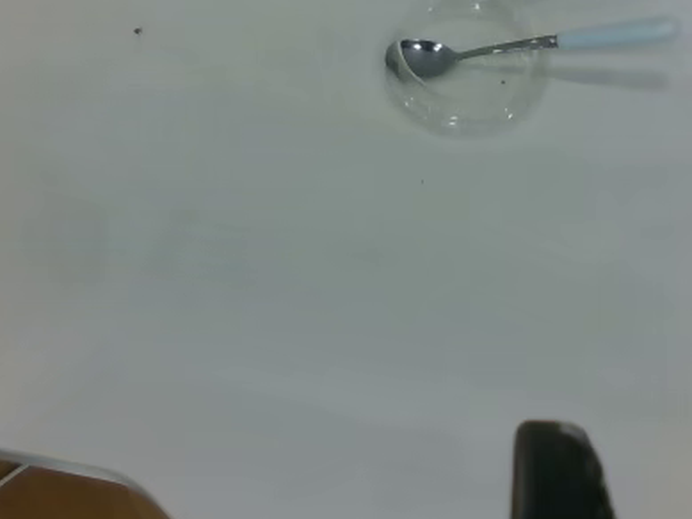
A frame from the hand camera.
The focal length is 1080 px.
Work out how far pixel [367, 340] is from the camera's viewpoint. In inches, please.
approximately 20.1 in

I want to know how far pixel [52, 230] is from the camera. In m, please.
approximately 0.547 m

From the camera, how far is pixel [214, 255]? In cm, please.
approximately 53.6 cm

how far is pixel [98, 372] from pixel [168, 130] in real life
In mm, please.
approximately 137 mm

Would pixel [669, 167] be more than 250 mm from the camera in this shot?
yes

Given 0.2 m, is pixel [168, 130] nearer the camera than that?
no

